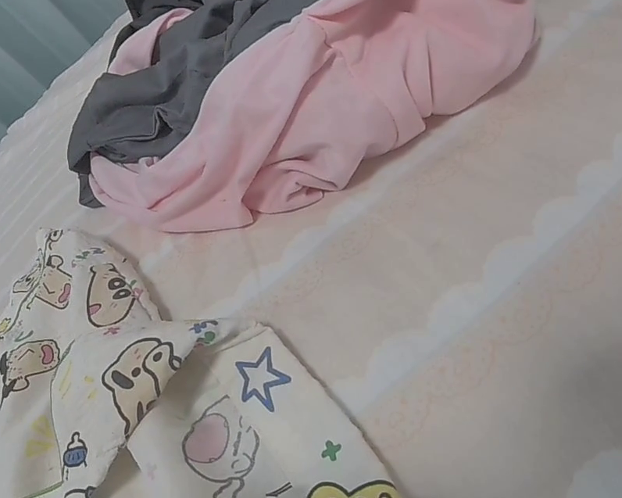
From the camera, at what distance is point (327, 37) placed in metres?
0.207

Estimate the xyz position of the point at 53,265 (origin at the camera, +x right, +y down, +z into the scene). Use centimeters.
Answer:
(-18.2, 0.6, 25.3)

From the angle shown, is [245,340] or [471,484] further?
[245,340]

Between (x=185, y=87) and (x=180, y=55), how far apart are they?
24mm

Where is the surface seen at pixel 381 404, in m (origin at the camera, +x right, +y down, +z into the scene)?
(0.028, 0.055, 0.146)

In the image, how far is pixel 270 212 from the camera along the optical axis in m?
0.233

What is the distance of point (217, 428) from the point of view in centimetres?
16.0

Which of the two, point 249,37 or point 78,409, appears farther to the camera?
point 249,37

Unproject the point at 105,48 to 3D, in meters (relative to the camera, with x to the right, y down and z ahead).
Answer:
(-0.407, -0.462, 0.789)

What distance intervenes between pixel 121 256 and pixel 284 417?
16.9 cm

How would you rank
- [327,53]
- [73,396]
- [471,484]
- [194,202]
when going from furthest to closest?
[194,202] → [327,53] → [73,396] → [471,484]

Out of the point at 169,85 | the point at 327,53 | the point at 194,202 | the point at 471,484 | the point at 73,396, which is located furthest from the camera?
the point at 169,85

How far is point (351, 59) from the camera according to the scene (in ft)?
0.694

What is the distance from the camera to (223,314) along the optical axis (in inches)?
7.95

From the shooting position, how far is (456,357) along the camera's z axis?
0.148 m

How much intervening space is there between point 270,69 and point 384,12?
0.216ft

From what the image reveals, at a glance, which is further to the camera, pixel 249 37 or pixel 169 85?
pixel 169 85

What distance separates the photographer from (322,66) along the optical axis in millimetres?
209

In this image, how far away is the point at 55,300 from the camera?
242 mm

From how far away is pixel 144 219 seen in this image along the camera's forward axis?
0.264 m

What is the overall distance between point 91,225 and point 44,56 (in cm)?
121.9

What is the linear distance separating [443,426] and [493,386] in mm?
22

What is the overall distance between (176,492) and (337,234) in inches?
5.43
